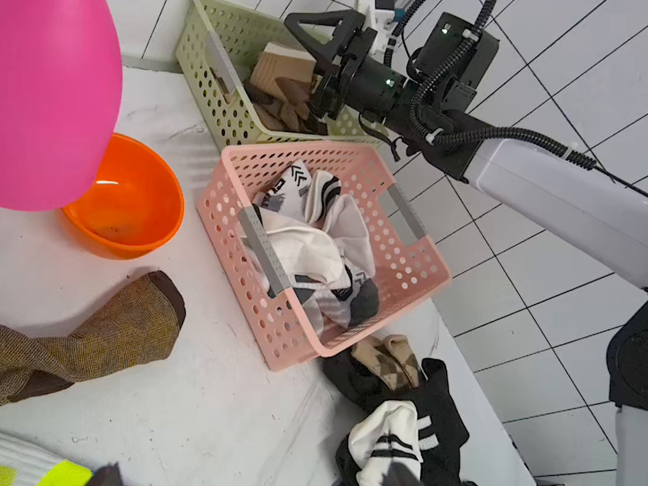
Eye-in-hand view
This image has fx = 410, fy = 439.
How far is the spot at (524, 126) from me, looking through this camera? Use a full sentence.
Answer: Looking through the camera, the spot at (524, 126) is about 0.654 m away.
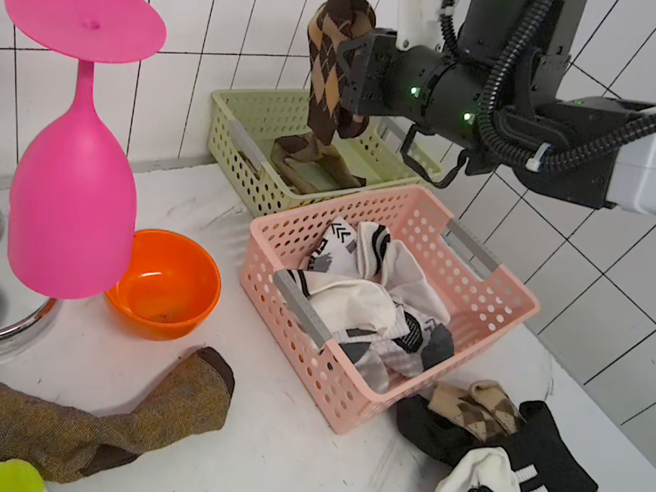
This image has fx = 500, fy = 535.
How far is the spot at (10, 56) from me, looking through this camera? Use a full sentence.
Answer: Looking through the camera, the spot at (10, 56) is about 0.460 m away.
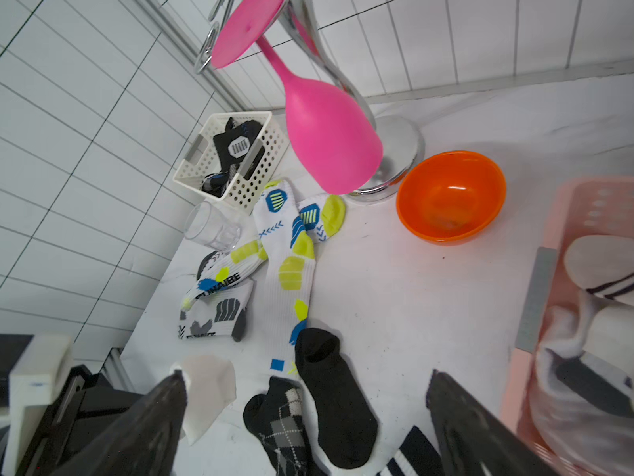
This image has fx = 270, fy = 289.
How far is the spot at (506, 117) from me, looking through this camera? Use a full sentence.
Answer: Looking through the camera, the spot at (506, 117) is about 0.377 m away.
